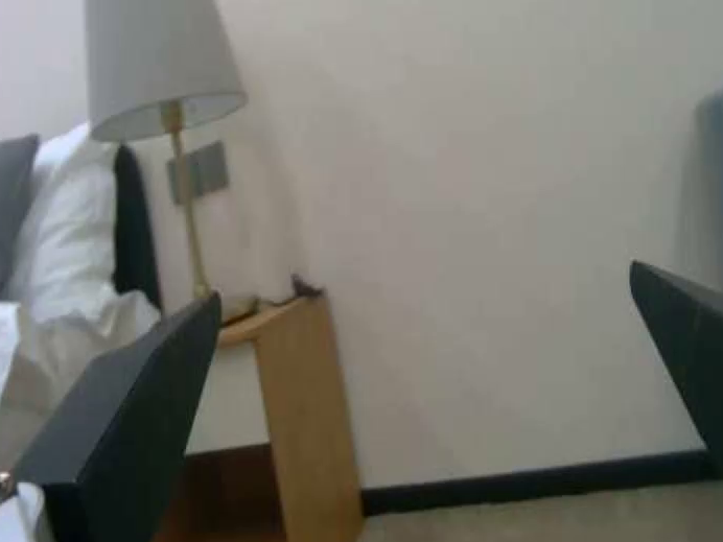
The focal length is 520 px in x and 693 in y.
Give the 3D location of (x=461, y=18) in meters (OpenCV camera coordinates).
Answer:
(0.216, -0.410, 1.078)

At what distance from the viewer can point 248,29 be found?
124.9cm

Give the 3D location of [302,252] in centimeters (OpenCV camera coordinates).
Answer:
(-14.2, -3.6, 126.9)

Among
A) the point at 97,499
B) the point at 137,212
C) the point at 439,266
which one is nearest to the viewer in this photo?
the point at 97,499

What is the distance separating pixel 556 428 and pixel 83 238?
1144 millimetres

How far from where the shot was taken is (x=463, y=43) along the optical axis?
1.08 m

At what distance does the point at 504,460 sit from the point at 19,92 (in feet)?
5.01

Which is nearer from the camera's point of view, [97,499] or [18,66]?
[97,499]

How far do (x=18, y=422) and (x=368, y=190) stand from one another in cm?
74.6

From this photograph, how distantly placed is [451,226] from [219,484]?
0.77 m

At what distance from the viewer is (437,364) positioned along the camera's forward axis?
3.881ft

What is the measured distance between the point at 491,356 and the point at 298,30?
0.72 metres

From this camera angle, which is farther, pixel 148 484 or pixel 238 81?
pixel 238 81

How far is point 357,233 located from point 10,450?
2.378 ft

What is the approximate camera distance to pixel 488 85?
1076mm

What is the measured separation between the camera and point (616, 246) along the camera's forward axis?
3.361 ft

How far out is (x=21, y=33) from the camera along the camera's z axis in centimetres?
147.1

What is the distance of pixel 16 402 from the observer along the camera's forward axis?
884 mm

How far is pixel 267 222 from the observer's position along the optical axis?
1292 mm

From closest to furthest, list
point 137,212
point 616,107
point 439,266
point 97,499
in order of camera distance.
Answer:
point 97,499 → point 616,107 → point 439,266 → point 137,212

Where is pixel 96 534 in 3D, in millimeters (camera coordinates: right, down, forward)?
(-41, 31, 83)

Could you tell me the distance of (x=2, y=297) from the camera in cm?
116.5

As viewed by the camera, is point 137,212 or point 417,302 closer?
point 417,302
